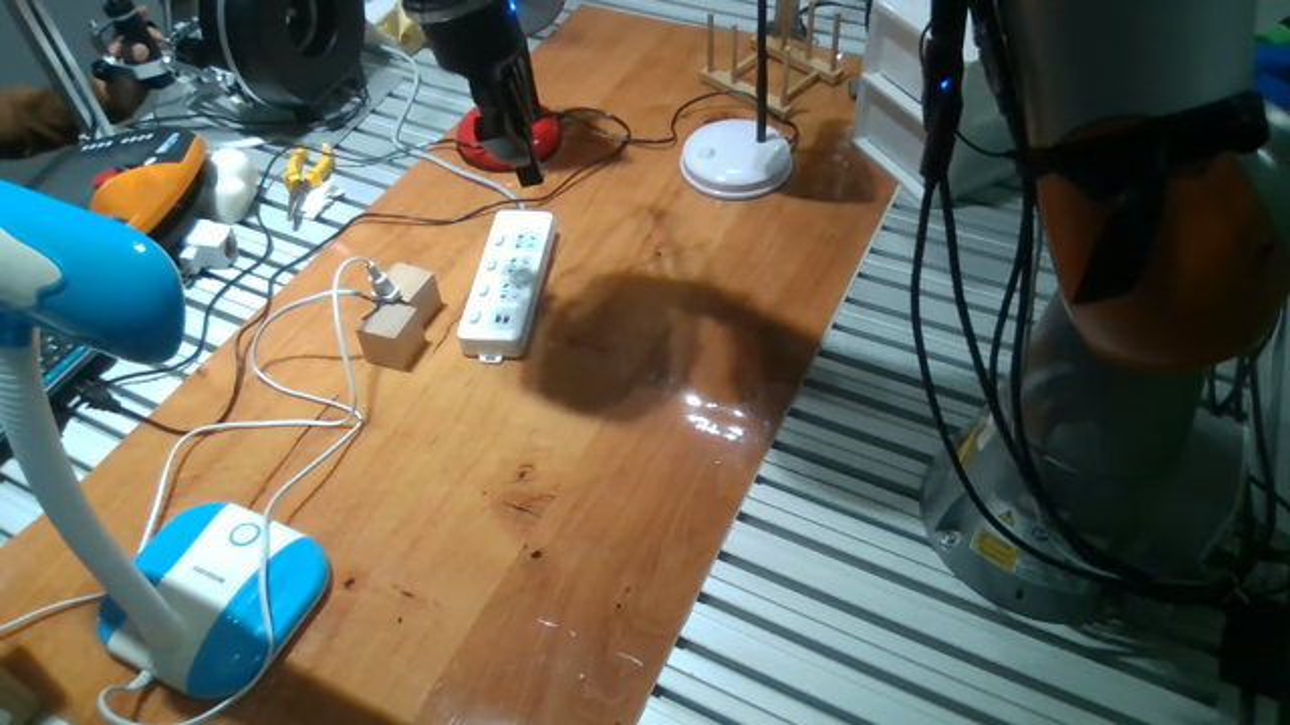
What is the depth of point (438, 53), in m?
0.737
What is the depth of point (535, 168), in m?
0.826
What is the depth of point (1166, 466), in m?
0.656
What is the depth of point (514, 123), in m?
0.787
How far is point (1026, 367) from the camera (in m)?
0.694
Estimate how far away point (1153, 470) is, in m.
0.655
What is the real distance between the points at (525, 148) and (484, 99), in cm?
6.5
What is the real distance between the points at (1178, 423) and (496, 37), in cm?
57.8
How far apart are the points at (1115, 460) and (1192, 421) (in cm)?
5.9
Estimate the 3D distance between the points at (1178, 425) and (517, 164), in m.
0.559
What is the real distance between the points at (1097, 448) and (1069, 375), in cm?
5.5
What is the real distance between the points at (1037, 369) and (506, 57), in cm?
47.3
